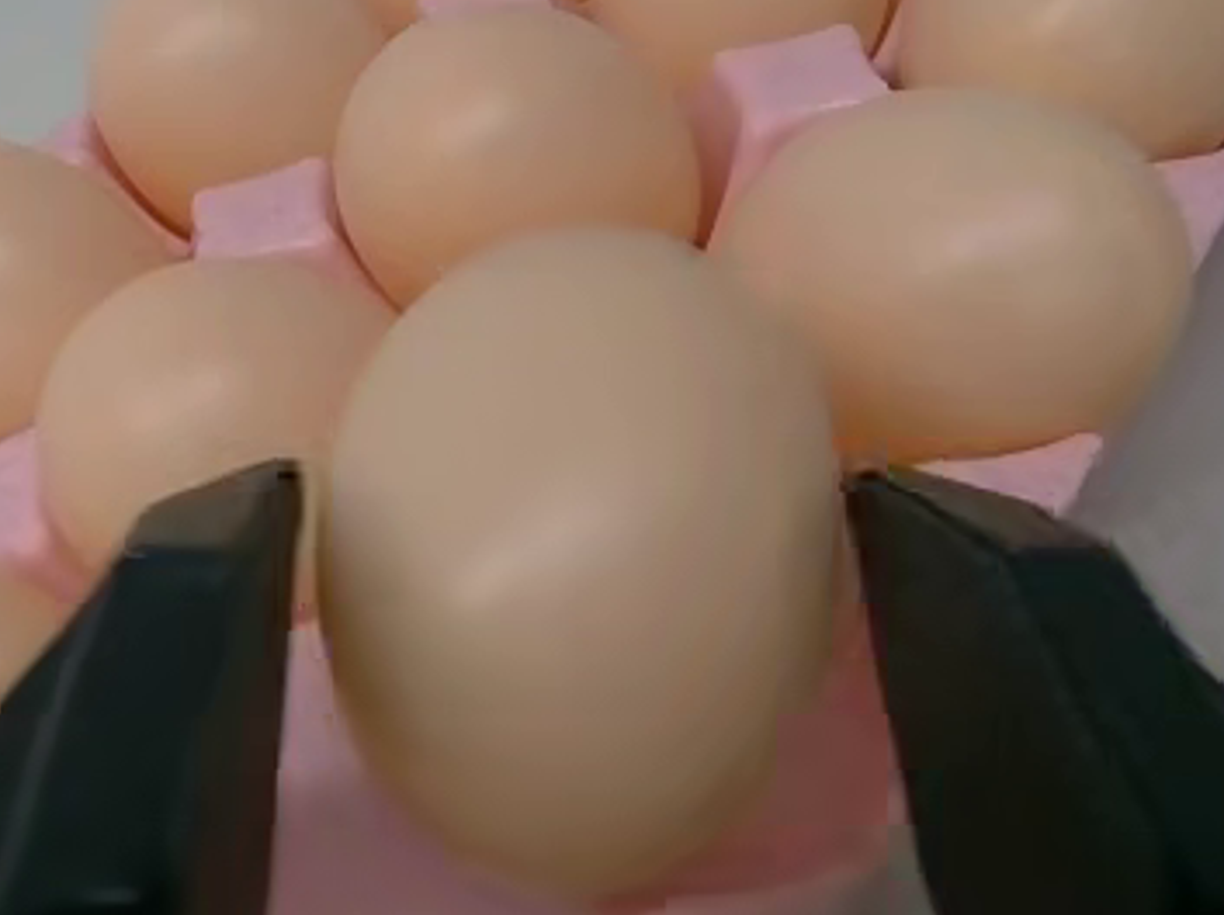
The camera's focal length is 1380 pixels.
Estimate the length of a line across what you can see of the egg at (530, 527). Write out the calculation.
True span ≈ 4.0 cm
Endpoints: (342, 425), (817, 682)
Apparent span = √((817 − 342)² + (682 − 425)²) = 540 px
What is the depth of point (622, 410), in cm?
9.4
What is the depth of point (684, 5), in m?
0.170
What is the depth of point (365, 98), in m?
0.148
